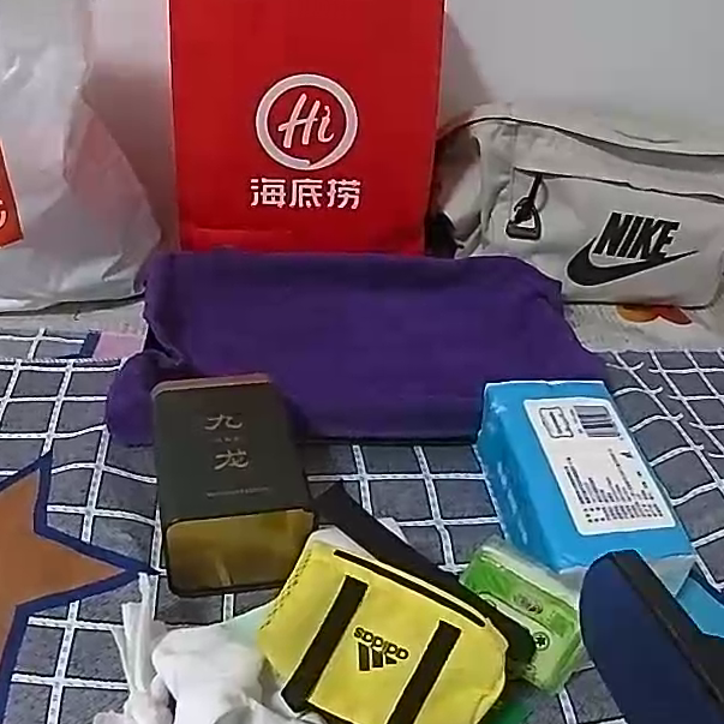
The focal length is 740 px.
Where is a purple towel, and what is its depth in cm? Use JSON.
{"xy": [369, 342], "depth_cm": 60.4}
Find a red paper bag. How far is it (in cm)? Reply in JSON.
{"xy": [301, 83], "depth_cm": 58.9}
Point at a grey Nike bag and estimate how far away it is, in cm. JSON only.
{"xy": [622, 208], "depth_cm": 63.6}
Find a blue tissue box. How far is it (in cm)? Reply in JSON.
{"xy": [575, 495], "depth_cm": 38.3}
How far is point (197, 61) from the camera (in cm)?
58.1
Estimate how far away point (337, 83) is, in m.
0.59
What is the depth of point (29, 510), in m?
0.43
